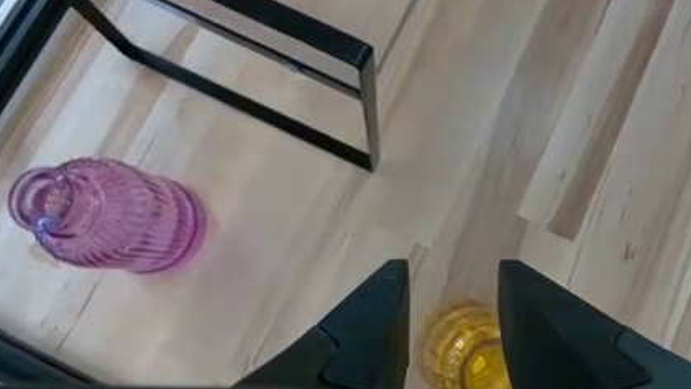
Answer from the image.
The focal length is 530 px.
(1) If a gradient fades the image to black at its bottom edge, which of the yellow vase at <465, 368> or the purple vase at <110, 217> would be dimmed more?
Solution: the yellow vase
(2) If air were blown at the yellow vase at <465, 368> from the outside inward toward the photo's middle, which way would the yellow vase at <465, 368> be pushed, right or left?
Solution: left
(3) Which object has less sideways clearance from the picture's right border, the yellow vase at <465, 368> or the purple vase at <110, 217>?
Solution: the yellow vase
(4) If y grows downward from the top of the photo, does the yellow vase at <465, 368> have a smaller y than the purple vase at <110, 217>?
Solution: no
